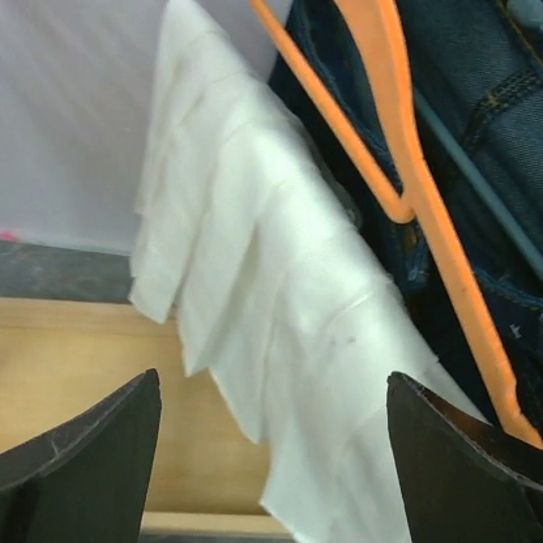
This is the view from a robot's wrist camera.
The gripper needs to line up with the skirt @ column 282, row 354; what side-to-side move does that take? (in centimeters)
0.4cm right
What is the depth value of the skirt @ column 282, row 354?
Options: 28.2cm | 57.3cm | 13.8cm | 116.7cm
28.2cm
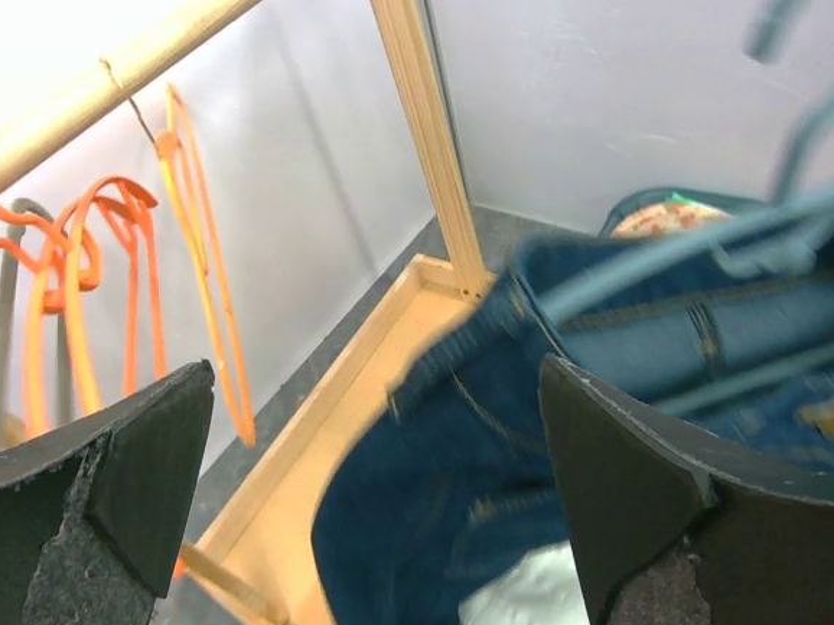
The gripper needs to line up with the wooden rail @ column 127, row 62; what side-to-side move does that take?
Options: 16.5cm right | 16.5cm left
16.5cm left
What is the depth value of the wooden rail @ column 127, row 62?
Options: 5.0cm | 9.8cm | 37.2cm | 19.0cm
37.2cm
